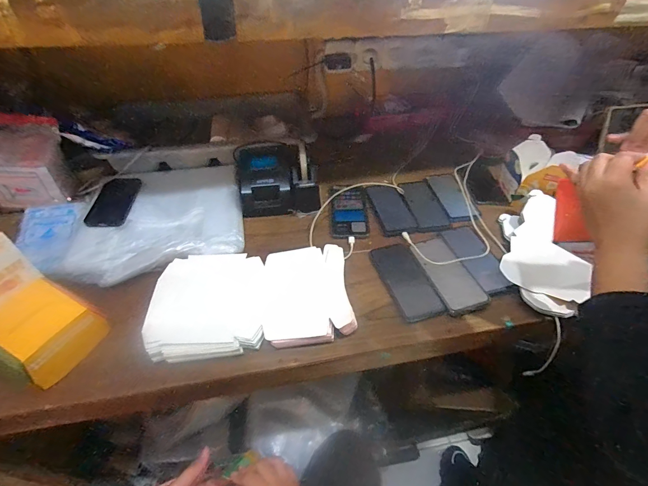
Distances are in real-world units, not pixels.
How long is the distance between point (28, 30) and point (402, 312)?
0.76m

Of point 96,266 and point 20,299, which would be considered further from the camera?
point 96,266

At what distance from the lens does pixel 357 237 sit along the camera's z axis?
684 millimetres

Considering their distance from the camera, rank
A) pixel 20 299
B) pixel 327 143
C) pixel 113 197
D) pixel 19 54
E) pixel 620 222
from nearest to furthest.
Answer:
pixel 620 222, pixel 20 299, pixel 19 54, pixel 113 197, pixel 327 143

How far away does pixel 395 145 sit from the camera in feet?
3.13

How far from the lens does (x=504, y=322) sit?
54.1 cm

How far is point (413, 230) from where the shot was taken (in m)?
0.69

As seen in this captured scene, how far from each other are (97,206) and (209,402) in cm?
51.9

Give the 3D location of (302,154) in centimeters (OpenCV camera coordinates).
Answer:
(-4.8, -19.8, 73.2)

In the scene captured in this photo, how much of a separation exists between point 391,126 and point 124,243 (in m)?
0.73

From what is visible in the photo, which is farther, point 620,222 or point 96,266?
point 96,266

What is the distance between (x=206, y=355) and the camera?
19.17 inches

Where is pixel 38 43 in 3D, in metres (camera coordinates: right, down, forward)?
(-0.484, -0.339, 0.560)

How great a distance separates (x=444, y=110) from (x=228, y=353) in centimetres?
79.8

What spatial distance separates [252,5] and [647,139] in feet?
1.72

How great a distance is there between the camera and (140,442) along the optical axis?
2.337ft

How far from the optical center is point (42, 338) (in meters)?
0.44

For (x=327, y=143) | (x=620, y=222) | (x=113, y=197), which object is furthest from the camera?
(x=327, y=143)

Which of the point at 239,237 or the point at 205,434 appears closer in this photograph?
the point at 239,237

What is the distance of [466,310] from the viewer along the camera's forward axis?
1.833ft

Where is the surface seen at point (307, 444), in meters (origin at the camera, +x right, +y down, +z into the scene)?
(-0.041, 0.495, 0.810)

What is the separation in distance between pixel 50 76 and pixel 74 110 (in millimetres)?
64

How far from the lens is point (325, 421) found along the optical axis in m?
0.84
